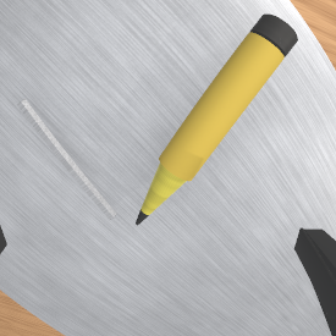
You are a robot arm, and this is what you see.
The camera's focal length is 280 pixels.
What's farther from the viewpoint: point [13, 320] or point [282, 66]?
Point [13, 320] is farther.
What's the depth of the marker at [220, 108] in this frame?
It's roughly 9.0 centimeters from the lens.
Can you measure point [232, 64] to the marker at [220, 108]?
The distance is about 1.6 centimeters.
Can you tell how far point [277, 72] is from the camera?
Approximately 9.8 centimeters.
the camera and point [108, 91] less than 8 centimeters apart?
no
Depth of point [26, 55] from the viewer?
Around 9.8 centimeters.
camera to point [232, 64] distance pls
I'd estimate 8.7 centimeters.
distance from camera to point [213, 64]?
Point [213, 64] sits about 9.9 centimeters away.
